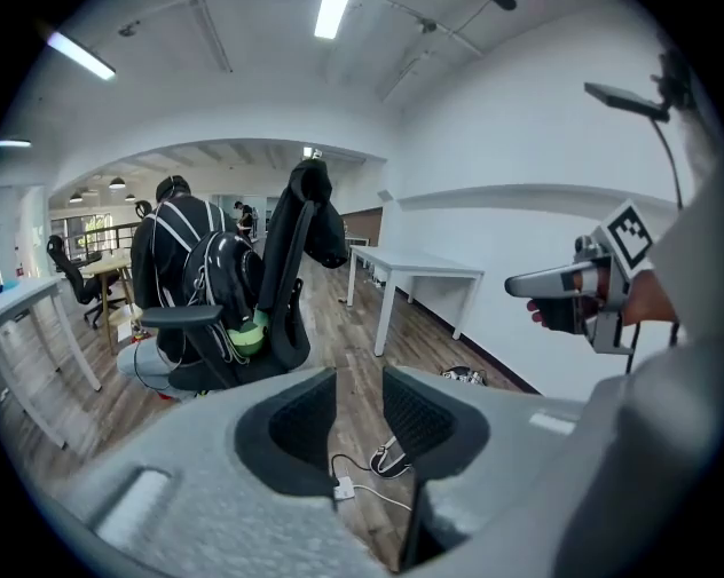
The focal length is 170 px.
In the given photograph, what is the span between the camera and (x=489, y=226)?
1290 millimetres

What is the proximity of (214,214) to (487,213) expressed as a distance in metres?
1.924

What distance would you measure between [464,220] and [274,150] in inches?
194.20

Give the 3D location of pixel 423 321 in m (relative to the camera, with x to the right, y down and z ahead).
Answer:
(0.732, 0.386, 1.983)

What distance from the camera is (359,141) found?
6.861 ft

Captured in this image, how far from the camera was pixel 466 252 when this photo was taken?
5.115ft

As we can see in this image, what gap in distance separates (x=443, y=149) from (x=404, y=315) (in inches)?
78.41

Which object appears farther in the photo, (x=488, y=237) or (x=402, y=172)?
(x=402, y=172)

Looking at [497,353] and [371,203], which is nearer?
[497,353]

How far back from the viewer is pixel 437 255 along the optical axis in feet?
6.403

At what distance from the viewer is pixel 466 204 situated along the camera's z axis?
1.492 m

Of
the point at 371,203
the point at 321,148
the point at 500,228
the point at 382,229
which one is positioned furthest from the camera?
the point at 371,203

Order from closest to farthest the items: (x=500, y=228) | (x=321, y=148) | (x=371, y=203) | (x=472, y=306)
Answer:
(x=500, y=228)
(x=472, y=306)
(x=321, y=148)
(x=371, y=203)

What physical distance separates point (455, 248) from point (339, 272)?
241.0cm

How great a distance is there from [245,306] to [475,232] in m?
1.842

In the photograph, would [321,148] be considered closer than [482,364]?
No

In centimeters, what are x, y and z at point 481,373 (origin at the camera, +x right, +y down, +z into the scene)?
(98.1, 70.2, 117.4)

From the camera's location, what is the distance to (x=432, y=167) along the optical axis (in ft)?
5.555

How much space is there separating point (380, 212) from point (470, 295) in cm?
252.9

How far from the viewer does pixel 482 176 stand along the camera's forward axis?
1.148m

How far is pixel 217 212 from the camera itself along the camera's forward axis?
53.4cm

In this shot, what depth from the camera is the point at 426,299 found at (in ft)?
7.052

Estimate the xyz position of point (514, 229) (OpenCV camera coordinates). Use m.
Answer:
(1.227, -0.475, 1.076)
